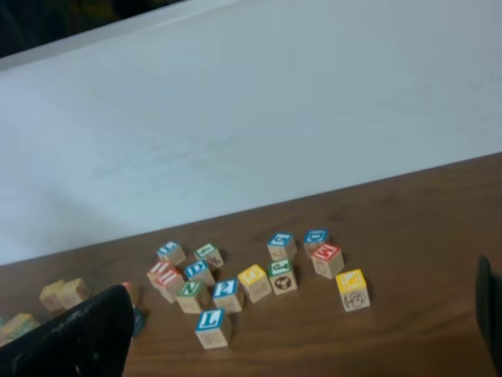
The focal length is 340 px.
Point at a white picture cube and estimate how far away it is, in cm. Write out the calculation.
Position in the image: (229, 293)
Edge pixels: (226, 279), (230, 312)
Size in pixels = √((230 - 226)² + (312 - 279)²) = 33 px
Actual size ≈ 4.2 cm
Depth = focal length × actual size / size in pixels = 340 × 4.2 / 33 = 43.3 cm
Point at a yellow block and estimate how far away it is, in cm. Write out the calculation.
Position in the image: (252, 273)
Edge pixels: (239, 280), (263, 269)
Size in pixels = √((263 - 239)² + (280 - 269)²) = 26 px
Actual size ≈ 3.4 cm
Depth = focal length × actual size / size in pixels = 340 × 3.4 / 26 = 44.5 cm
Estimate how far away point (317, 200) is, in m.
0.639
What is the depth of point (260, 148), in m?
0.622
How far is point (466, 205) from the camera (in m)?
0.508
